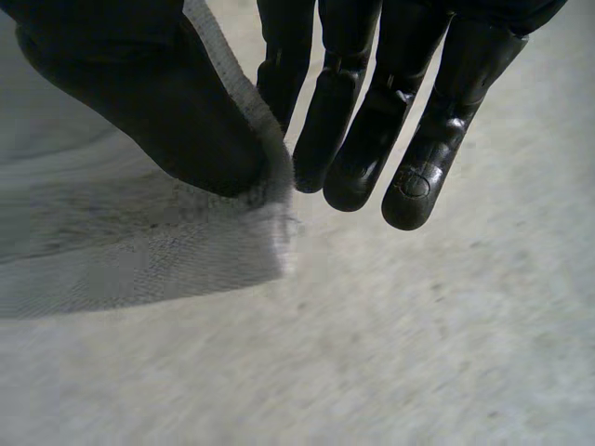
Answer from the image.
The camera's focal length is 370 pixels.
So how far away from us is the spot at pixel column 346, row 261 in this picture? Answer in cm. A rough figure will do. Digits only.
64
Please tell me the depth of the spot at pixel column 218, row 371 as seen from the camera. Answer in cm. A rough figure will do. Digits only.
55
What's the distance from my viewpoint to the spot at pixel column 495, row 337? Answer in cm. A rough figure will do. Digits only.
70
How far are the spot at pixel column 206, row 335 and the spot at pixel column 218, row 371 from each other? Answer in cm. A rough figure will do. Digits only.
5
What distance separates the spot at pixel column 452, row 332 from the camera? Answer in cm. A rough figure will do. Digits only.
67
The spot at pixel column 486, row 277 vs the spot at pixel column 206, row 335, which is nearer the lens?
spot at pixel column 206, row 335
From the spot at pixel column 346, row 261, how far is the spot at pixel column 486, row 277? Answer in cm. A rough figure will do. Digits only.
30
